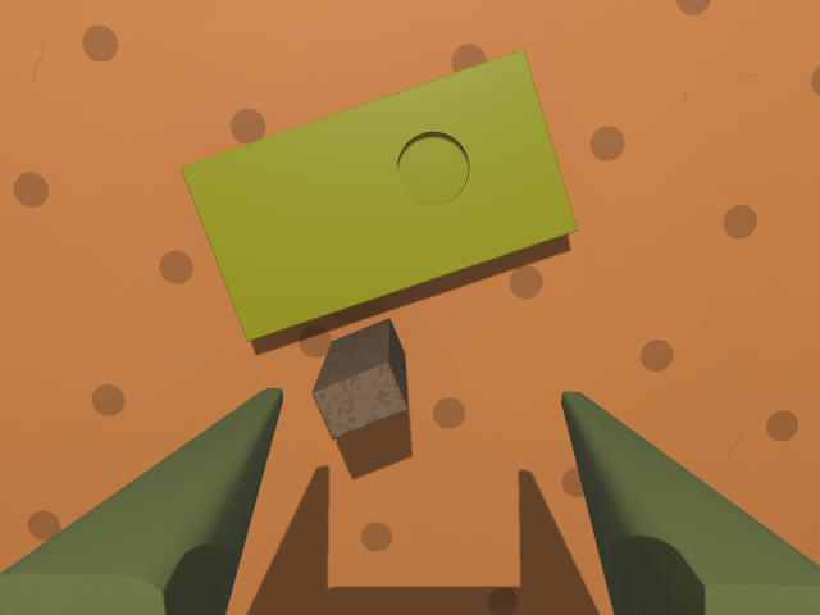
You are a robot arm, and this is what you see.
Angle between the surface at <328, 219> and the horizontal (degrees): 0 degrees
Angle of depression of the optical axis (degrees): 80 degrees
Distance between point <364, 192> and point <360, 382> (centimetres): 7.2 cm
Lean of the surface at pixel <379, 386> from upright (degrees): 90 degrees
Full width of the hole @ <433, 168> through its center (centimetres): 2.4 cm
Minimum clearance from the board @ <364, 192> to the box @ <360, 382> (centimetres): 1.0 cm
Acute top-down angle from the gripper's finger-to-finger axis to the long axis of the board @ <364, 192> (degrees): 19 degrees
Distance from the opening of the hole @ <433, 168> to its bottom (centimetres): 0.4 cm
